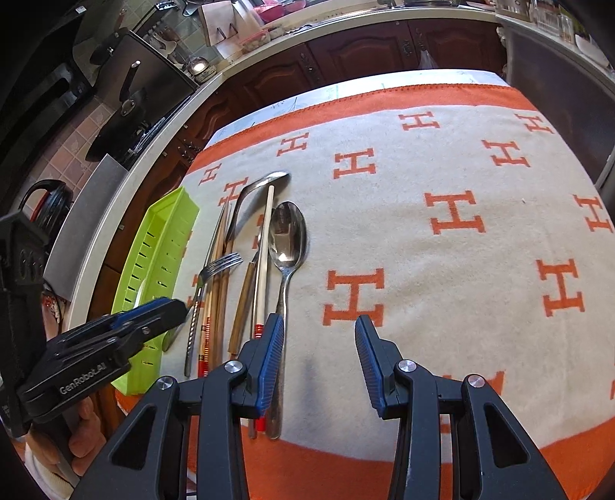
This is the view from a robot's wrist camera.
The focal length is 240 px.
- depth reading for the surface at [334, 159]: 26.3 centimetres.
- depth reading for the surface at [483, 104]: 21.3 centimetres.
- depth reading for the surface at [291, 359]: 17.0 centimetres.
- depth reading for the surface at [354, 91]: 35.2 centimetres.
